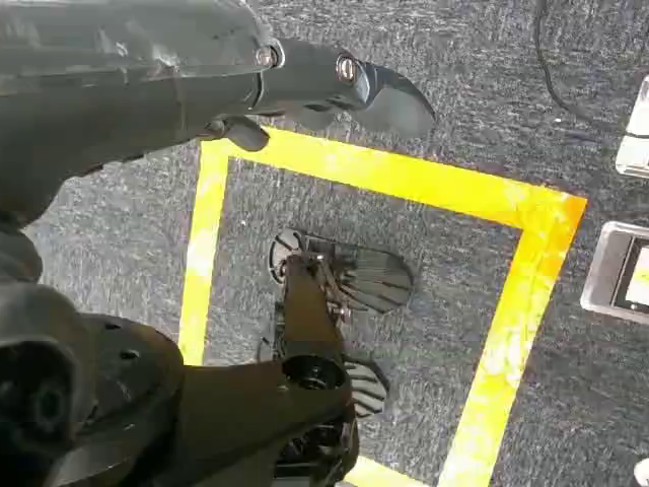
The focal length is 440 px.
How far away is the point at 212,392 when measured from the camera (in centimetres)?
26.0

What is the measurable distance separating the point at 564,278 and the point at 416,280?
0.19 meters

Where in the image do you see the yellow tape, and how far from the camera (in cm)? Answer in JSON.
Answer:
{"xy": [507, 336], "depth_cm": 58.7}

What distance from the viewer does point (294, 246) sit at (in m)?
0.69

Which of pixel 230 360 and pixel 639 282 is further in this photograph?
pixel 230 360

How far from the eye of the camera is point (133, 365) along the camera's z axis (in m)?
0.20

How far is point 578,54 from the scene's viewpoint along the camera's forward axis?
506 millimetres

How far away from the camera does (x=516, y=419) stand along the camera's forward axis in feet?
1.96

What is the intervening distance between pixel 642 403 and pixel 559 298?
0.16 meters

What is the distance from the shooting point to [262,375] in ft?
0.95

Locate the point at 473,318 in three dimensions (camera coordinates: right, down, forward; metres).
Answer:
(0.206, 0.104, 0.602)

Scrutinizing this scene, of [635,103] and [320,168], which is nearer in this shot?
[635,103]

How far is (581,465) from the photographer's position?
0.57 meters

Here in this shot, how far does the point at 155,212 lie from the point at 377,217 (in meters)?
0.43

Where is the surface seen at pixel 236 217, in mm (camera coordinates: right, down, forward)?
(-149, -44, 737)

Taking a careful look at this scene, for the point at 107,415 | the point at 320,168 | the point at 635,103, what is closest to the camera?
the point at 107,415

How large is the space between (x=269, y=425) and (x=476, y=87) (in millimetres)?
490

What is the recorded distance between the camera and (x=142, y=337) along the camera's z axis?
0.741ft
